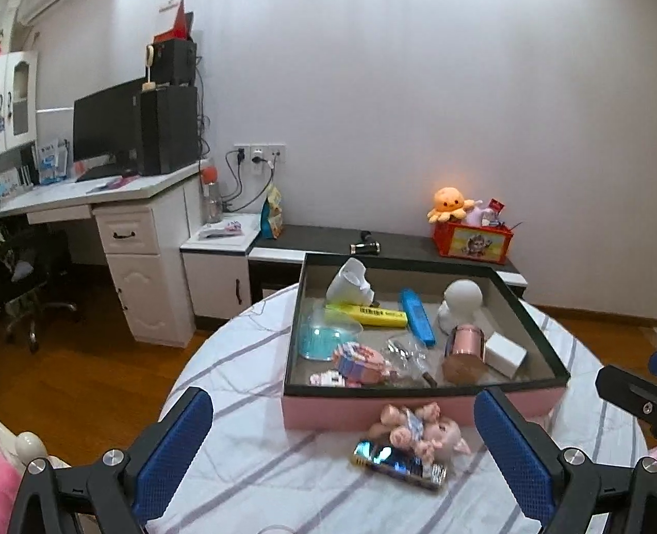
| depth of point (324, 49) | 117.0cm |
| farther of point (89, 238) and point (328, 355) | point (89, 238) |
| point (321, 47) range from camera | 116.8cm |
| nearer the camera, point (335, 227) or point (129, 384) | point (129, 384) |
